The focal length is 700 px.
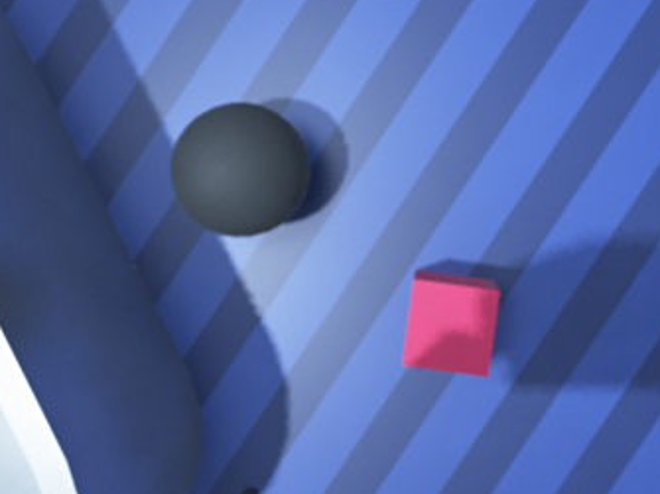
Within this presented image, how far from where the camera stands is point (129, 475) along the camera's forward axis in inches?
7.85

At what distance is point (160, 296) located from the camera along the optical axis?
25.5cm

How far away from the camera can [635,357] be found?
0.763 ft

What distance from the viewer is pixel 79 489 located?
0.177 meters

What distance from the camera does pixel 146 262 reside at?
0.255 meters

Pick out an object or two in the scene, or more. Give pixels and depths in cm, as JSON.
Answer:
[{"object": "block", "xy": [452, 323], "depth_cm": 21.4}, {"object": "ball", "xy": [239, 170], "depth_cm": 20.4}]

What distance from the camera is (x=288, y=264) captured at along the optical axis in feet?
0.812
